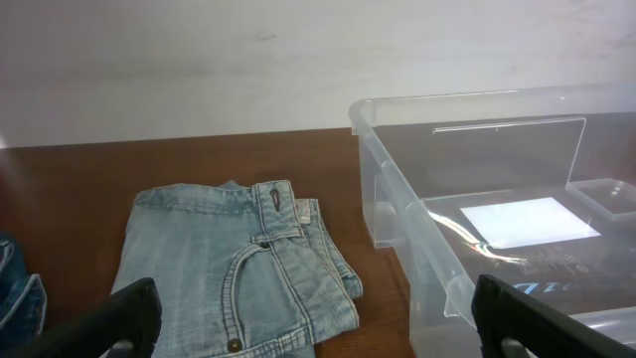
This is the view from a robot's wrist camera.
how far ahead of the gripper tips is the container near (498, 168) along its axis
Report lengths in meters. Something like 0.295 m.
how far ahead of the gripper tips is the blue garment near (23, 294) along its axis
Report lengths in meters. Something like 0.116 m.
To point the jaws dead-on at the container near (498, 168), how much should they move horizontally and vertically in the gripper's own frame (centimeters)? Go 22.3 cm to the right and 9.1 cm down.
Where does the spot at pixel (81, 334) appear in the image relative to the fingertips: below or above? The spot at pixel (81, 334) appears below the fingertips in the image.
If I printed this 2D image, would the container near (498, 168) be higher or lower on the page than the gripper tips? In the 2D image, the container near (498, 168) appears higher than the gripper tips.
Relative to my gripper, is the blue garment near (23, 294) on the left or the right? Should be left.
